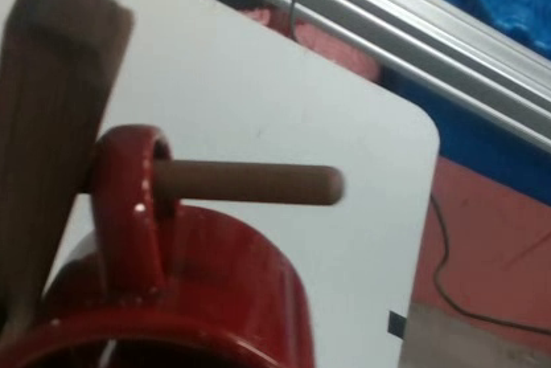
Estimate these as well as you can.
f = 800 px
1. The round wooden peg at (259, 183), length end to end in mm? A rough figure will do.
46 millimetres
